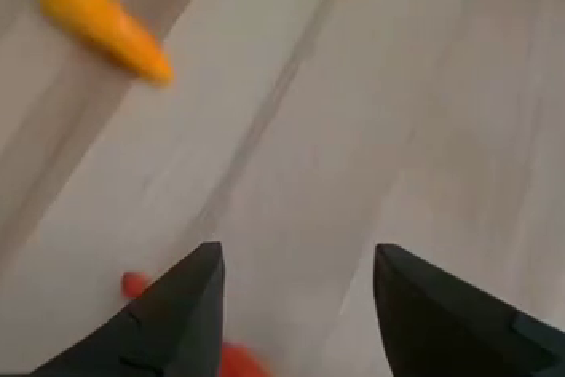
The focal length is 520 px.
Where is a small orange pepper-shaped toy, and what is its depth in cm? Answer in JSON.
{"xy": [82, 7], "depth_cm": 16.8}
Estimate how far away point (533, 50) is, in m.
0.21
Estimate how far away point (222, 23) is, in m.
0.19
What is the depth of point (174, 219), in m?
0.16
